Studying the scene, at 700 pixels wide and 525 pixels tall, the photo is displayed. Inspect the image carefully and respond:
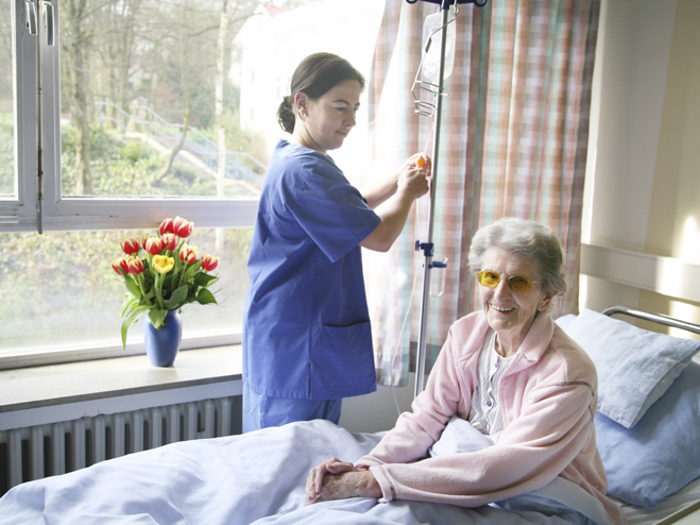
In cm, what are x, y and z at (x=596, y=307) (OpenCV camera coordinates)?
(112, 21, 272)

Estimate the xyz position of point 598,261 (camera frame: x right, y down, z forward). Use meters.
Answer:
(1.09, 0.00, 2.61)

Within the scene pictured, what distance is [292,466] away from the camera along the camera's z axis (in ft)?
4.90

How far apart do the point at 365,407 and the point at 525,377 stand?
1227mm

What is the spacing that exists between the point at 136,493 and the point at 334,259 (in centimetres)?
77

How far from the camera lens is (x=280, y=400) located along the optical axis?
181 cm

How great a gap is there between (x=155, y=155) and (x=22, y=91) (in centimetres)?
50

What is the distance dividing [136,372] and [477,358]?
1.28 metres

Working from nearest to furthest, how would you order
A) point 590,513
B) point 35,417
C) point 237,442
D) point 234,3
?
point 590,513, point 237,442, point 35,417, point 234,3

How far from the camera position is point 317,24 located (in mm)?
2509

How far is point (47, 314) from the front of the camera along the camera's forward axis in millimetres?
2257

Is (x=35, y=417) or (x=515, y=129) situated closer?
(x=35, y=417)

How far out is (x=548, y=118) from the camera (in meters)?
2.54

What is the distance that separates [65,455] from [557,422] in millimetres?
1656

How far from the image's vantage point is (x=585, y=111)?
8.43 feet

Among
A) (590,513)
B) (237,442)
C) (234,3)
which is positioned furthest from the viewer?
(234,3)

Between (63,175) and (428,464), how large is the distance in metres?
1.69

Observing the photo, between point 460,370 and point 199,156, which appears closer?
point 460,370

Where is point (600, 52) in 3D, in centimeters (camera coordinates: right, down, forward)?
(111, -93, 264)

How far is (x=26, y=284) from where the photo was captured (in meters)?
2.20

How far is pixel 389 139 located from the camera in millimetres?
2305

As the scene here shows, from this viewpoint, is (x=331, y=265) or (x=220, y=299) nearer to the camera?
(x=331, y=265)

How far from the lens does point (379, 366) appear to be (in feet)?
7.79
